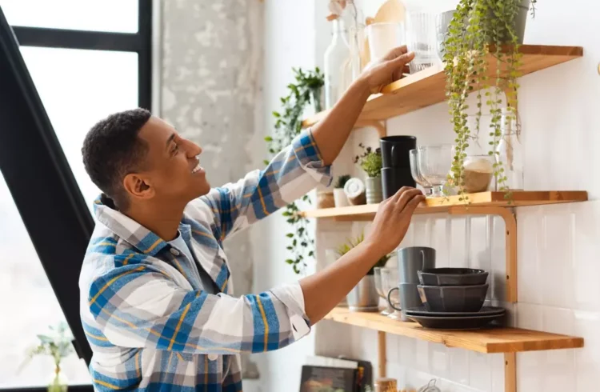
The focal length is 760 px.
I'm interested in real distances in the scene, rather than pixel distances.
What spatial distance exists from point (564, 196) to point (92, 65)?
8.12ft

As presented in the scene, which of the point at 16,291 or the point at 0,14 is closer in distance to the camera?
the point at 0,14

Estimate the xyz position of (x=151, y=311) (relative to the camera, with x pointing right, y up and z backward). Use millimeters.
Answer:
(-291, -226, -1498)

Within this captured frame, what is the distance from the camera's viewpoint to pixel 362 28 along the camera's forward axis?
211 centimetres

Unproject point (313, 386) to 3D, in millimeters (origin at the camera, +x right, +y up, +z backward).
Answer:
(42, -612, -2453)

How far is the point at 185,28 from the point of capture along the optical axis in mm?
3273

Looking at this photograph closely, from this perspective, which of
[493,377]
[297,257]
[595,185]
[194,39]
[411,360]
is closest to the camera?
[595,185]

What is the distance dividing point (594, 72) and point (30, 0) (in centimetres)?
261

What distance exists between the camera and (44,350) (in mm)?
3197

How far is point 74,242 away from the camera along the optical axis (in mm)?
2736

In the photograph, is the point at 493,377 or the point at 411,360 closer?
the point at 493,377

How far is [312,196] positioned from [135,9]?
141cm

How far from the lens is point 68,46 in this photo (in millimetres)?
3348

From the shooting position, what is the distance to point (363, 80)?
184 centimetres

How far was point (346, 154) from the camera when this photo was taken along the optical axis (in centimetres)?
251

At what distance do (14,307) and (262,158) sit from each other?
1.25 meters

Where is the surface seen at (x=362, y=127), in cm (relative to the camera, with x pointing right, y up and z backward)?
(20, 22, -243)

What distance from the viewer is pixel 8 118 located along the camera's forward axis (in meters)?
2.65

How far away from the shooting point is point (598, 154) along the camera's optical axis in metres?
1.44

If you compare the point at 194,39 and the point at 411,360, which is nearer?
the point at 411,360

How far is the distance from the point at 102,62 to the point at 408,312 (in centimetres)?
220

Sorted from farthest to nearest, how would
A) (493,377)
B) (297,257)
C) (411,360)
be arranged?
(297,257)
(411,360)
(493,377)

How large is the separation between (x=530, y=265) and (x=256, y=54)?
201cm
